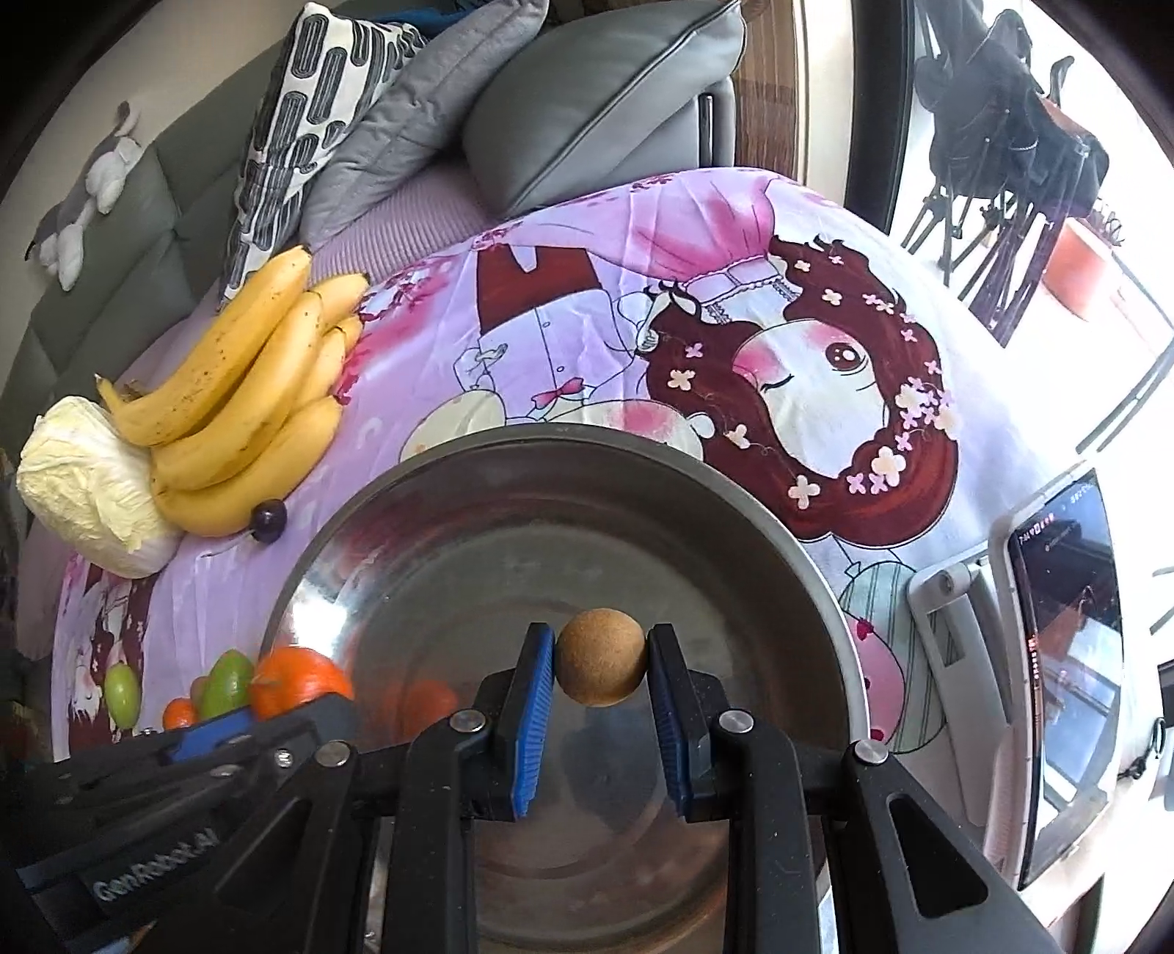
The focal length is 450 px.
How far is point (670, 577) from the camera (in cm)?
16.5
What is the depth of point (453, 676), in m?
0.168
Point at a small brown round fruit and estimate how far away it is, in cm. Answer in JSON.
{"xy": [600, 657], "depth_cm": 10.7}
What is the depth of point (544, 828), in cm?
13.6
